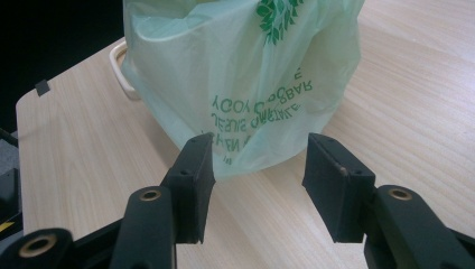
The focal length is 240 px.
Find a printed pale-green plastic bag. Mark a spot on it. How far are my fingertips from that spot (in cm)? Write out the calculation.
Where the fingertips would meet: at (256, 153), depth ≈ 11.2 cm
Printed pale-green plastic bag: at (240, 65), depth ≈ 14.5 cm
Forward = object depth − fingertip depth = 14.5 − 11.2 = 3.3 cm
Right of the fingertips ≈ -0.7 cm
Down from the fingertips ≈ -5.0 cm
Distance = √(forward² + right² + down²) = √(3.3² + (-0.7)² + (-5.0)²) = 6.0 cm
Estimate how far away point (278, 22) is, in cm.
14.2
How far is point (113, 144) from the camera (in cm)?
31.0
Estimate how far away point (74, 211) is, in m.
0.27
